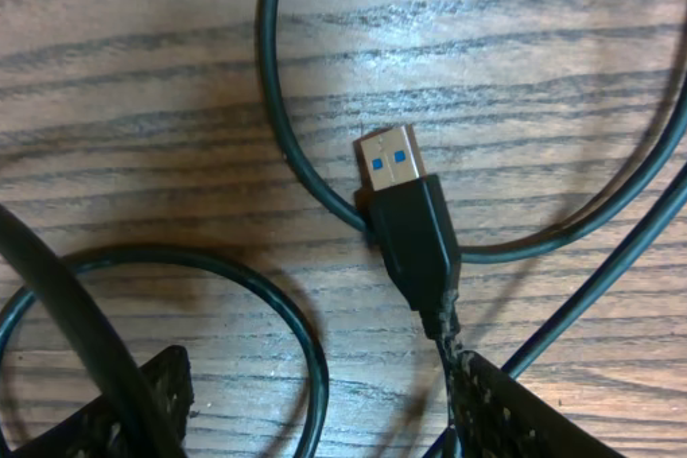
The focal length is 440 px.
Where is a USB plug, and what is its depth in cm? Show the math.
Location: (410, 217)
Edges: (383, 132), (447, 335)
Span in the image = sqrt((447 - 383)^2 + (335 - 132)^2) = 213 px
Real span ≈ 4.9 cm
Depth = focal length * real span / span in the image = 440 * 4.9 / 213 = 10.1 cm
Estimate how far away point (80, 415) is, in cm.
6.2
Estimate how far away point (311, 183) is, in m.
0.104
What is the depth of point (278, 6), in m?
0.097
